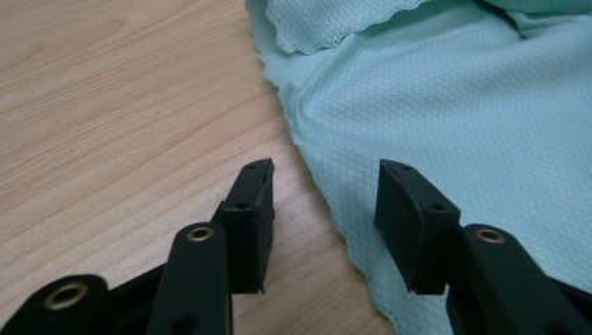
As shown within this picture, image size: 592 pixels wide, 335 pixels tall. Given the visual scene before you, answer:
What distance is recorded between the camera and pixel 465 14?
0.562ft

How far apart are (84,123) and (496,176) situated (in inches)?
6.54

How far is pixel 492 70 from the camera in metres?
0.128

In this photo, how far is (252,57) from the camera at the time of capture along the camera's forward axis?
156 mm

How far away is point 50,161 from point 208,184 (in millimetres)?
67

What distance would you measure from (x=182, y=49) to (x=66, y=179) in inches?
3.31

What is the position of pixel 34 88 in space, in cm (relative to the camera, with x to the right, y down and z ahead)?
(-12.5, -3.8, 14.4)

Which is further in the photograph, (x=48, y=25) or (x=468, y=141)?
(x=48, y=25)

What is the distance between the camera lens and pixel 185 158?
12.4 centimetres

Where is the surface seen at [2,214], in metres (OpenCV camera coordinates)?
(-0.108, 0.017, 0.110)

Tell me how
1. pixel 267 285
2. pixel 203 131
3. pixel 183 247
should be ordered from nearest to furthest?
pixel 183 247 → pixel 267 285 → pixel 203 131

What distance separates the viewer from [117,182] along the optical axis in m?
0.118

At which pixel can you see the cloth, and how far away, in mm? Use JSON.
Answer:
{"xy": [447, 105], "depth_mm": 122}

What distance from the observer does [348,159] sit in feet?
0.341

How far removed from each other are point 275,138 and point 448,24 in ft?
0.406

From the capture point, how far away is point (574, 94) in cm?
13.2

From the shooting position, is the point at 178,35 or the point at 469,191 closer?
the point at 469,191

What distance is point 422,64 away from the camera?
0.128m
